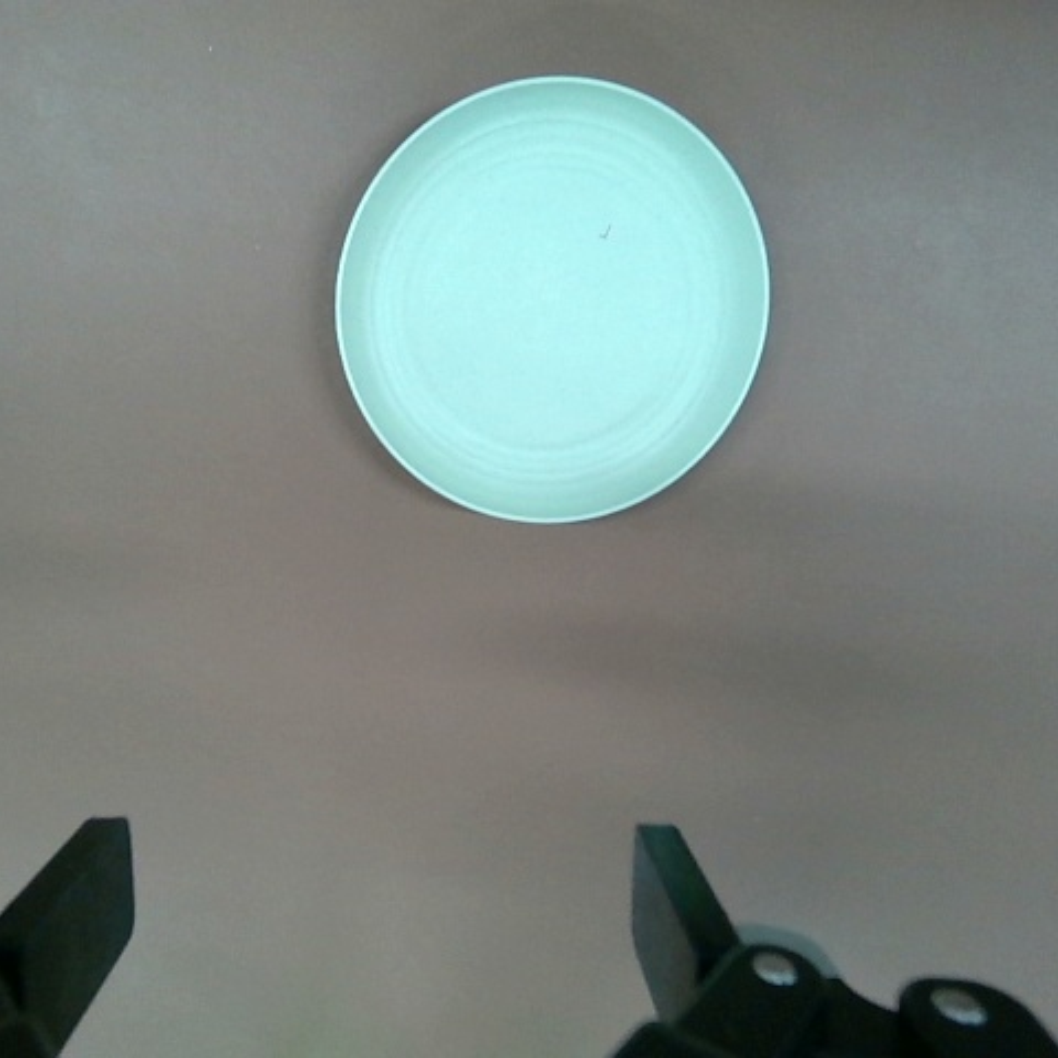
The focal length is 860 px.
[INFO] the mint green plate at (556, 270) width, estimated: 8.9 inches.
